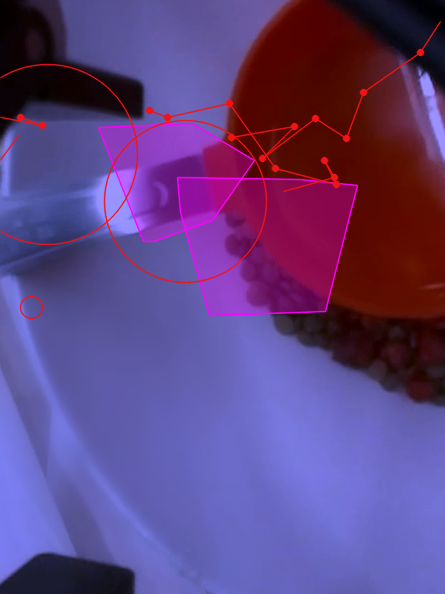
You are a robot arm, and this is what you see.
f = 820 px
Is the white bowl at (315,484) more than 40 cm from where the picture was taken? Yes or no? no
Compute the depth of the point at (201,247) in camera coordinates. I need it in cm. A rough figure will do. 21
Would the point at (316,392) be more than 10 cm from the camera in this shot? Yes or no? yes
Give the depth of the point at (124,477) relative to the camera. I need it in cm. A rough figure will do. 19
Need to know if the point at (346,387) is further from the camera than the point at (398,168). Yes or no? yes
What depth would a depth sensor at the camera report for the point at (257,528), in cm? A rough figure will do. 19
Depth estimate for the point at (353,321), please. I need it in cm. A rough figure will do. 21
